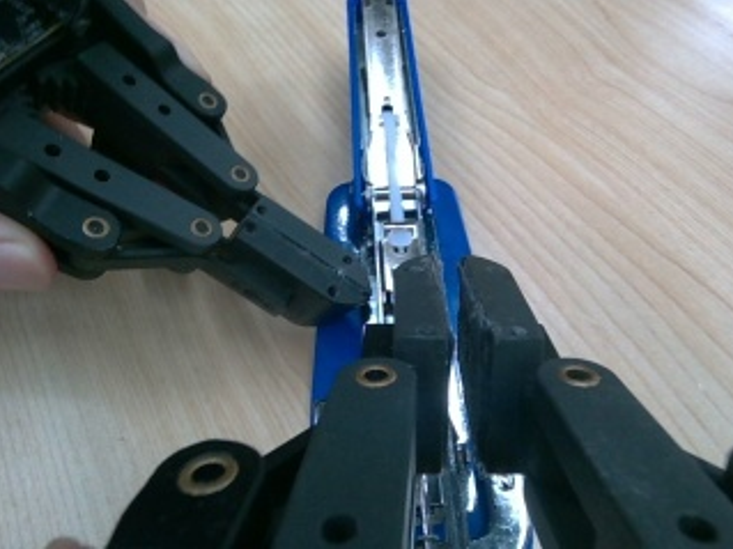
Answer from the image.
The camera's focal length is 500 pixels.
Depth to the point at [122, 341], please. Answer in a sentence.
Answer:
The camera is 16.9 centimetres from the point at [122, 341].
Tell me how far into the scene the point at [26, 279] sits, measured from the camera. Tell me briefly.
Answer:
11.3 centimetres.
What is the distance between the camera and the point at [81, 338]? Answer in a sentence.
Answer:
It's about 17.0 centimetres away.
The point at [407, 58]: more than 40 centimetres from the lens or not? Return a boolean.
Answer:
False
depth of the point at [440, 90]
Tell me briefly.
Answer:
Maybe 23.2 centimetres.
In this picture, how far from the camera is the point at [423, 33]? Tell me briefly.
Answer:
Somewhere near 25.7 centimetres.
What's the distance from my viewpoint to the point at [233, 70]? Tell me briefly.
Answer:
Maybe 24.4 centimetres.
